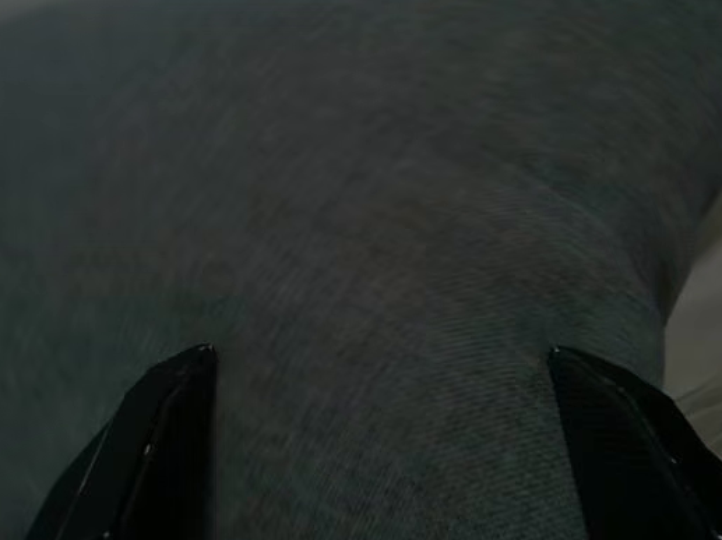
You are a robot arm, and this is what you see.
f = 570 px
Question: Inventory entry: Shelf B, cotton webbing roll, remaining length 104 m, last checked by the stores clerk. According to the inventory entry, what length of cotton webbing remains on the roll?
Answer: The remaining length of cotton webbing is 104 m.

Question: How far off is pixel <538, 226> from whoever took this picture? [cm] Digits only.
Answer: 12.1

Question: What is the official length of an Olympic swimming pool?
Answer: An Olympic swimming pool is officially 50 metres long.

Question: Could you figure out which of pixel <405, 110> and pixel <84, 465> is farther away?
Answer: pixel <405, 110>

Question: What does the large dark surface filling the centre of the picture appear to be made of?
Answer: It appears to be made of fabric with a fine ribbed texture.

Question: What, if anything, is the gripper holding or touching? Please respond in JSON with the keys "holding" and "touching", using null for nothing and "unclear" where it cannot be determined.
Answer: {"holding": null, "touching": "unclear"}

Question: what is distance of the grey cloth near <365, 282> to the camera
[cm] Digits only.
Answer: 11.2

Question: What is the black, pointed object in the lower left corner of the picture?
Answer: A gripper finger

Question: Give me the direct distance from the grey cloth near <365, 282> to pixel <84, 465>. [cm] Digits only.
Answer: 5.9

